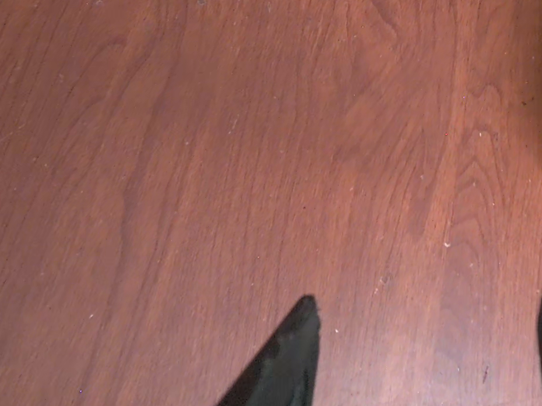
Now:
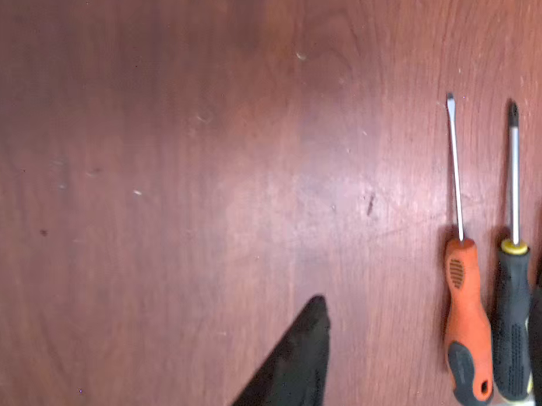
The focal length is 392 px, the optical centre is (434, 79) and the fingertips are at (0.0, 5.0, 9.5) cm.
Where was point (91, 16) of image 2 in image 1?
[337, 208]
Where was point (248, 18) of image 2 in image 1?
[419, 216]
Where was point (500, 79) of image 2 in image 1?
out of view
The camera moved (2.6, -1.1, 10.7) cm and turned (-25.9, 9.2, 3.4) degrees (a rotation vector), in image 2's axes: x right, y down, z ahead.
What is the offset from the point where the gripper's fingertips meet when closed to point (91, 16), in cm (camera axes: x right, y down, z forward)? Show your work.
Same point in image 1: (337, 208)
Lens distortion: small
Corrected for the turn = (337, 208) rotated by (25.9, -9.2, -3.4) degrees = (275, 35)
Shift in x = 275 - 91 = 184 px
Pixels from centre = 275 - 434 = -159 px
Depth = (focal length * move right - pixels from centre * move ahead) / shift = (392 * 2.6 - (-159) * 10.7) / 184 = (1019.2 - (-1701.3)) / 184 = 2720.5 / 184 = 14.8 cm
Right of the camera ≈ -13.0 cm
Down from the camera ≈ -2.2 cm
From the fingertips = (right, down, depth) - fingertips = (-13.0, -2.2, 14.8) - (0.0, 5.0, 9.5) = (-13.0, -7.2, 5.3) cm
Between the fingers? no
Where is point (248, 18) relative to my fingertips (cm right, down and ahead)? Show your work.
Same point in image 1: (419, 216)
Lens distortion: small
Corrected for the turn = (419, 216) rotated by (25.9, -9.2, -3.4) degrees = (359, 36)
Shift in x = 359 - 248 = 111 px
Pixels from centre = 359 - 434 = -75 px
Depth = (focal length * move right - pixels from centre * move ahead) / shift = (392 * 2.6 - (-75) * 10.7) / 111 = (1019.2 - (-802.5)) / 111 = 1821.7 / 111 = 16.4 cm
Right of the camera ≈ -7.8 cm
Down from the camera ≈ -2.4 cm
From the fingertips = (right, down, depth) - fingertips = (-7.8, -2.4, 16.4) - (0.0, 5.0, 9.5) = (-7.8, -7.4, 6.9) cm
Between the fingers? no
